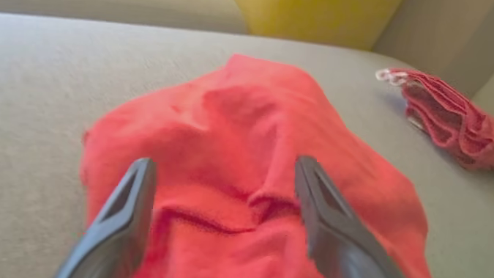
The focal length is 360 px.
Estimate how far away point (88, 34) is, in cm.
35.7
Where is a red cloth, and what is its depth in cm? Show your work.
Pixel: (484, 145)
Opposite edges: (445, 149), (476, 106)
Size in the image = sqrt((476 - 445)**2 + (149 - 106)**2) = 53 px
Actual size ~ 5.4 cm
Distance from the camera = focal length * actual size / size in the image = 360 * 5.4 / 53 = 36.7 cm
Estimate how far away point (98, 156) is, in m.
0.167
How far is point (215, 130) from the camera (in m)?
0.165
